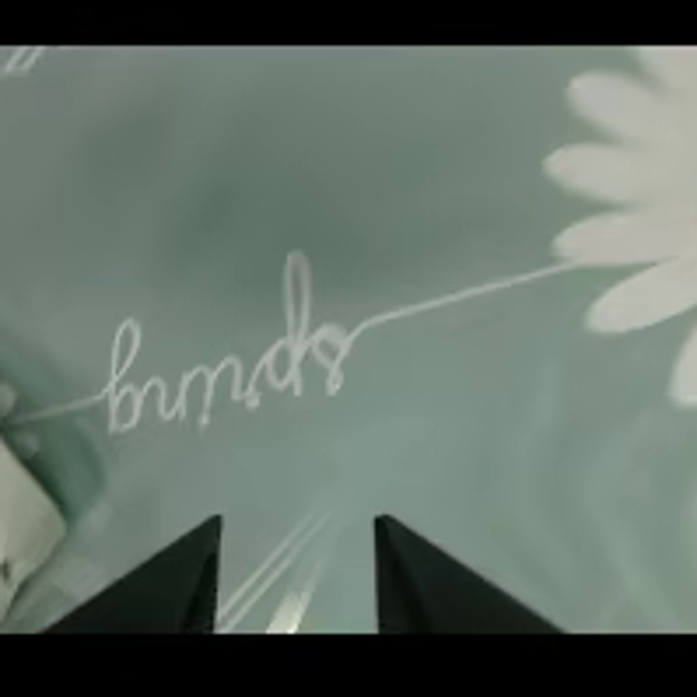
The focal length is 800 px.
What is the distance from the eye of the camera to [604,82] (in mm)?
213

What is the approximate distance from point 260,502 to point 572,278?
127 mm

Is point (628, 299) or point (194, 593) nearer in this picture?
point (194, 593)

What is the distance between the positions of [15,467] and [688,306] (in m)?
0.240

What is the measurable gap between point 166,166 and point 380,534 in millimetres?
139

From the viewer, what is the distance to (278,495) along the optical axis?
0.897ft

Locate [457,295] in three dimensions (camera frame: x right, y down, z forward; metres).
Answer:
(0.032, -0.015, 0.238)

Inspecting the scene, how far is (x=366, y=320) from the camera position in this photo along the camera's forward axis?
248mm

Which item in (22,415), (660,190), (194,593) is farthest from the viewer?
(22,415)

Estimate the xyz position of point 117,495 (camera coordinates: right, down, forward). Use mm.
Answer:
(-87, 55, 295)

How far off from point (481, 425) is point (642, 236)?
0.229ft

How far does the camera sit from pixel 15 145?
270mm

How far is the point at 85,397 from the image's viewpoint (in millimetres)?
287

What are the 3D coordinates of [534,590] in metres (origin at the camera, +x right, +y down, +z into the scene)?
(0.058, 0.076, 0.254)

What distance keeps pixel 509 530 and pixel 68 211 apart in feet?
0.589

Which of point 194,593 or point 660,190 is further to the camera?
point 660,190

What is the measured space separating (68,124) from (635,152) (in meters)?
0.174

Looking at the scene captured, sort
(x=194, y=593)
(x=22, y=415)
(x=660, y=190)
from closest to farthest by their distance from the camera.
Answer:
(x=194, y=593) < (x=660, y=190) < (x=22, y=415)

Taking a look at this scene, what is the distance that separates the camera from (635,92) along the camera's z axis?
211mm

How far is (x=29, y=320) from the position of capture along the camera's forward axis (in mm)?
286

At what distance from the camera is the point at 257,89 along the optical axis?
0.787ft

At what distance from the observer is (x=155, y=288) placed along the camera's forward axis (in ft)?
0.878

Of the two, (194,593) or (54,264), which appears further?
(54,264)
